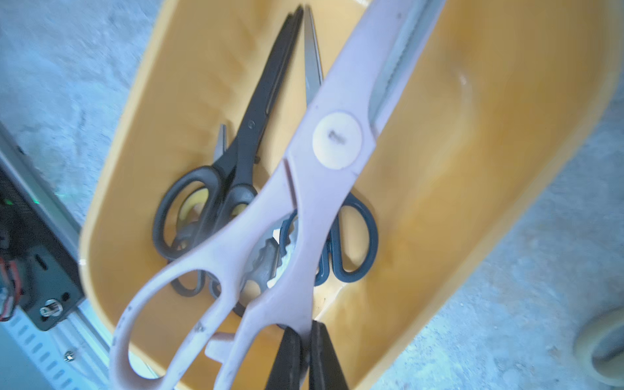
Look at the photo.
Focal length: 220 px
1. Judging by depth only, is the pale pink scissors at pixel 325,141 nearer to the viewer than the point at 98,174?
Yes.
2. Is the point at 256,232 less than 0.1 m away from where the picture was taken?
Yes.
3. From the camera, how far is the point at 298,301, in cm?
8.1 cm.
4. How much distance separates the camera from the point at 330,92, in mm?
68 mm.
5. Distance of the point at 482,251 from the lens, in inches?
3.7 in.
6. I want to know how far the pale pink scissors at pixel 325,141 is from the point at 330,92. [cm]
1.3 cm.
